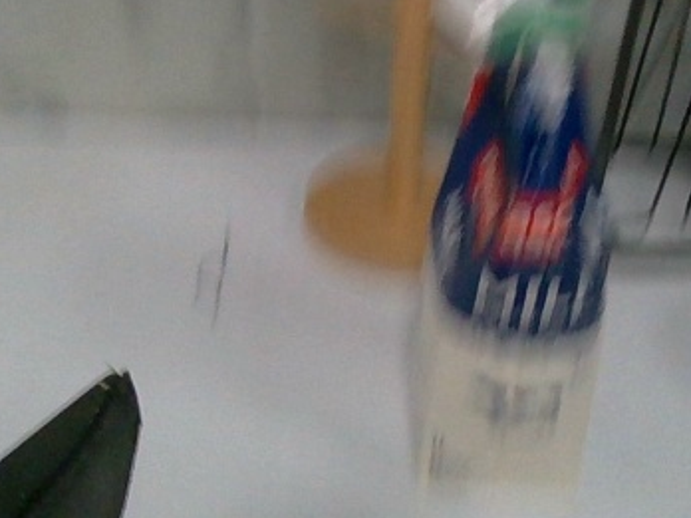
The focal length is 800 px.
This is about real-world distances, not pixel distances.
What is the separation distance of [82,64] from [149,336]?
9.08 inches

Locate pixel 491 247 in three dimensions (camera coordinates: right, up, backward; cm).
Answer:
(4.8, 0.4, -26.2)

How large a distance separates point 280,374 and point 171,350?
2.42 inches

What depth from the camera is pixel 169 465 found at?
374 mm

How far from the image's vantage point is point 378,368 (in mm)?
419

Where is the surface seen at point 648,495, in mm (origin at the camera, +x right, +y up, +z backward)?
(139, -108, -362)

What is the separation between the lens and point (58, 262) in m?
0.480

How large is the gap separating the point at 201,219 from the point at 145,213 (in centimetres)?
3.7

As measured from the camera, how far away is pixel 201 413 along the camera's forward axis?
1.301ft

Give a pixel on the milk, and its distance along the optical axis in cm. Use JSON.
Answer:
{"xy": [517, 223], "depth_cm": 24.7}

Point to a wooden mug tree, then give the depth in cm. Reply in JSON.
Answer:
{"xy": [415, 24], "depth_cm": 42.1}

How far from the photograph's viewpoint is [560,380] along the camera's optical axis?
11.77 inches

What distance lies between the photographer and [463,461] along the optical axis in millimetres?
346

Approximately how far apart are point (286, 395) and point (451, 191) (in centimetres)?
14.6

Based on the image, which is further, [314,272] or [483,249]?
[314,272]

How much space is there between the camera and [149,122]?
1.965ft

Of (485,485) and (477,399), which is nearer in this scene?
(477,399)

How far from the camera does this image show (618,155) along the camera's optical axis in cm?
56.8

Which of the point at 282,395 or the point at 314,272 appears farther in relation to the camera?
the point at 314,272
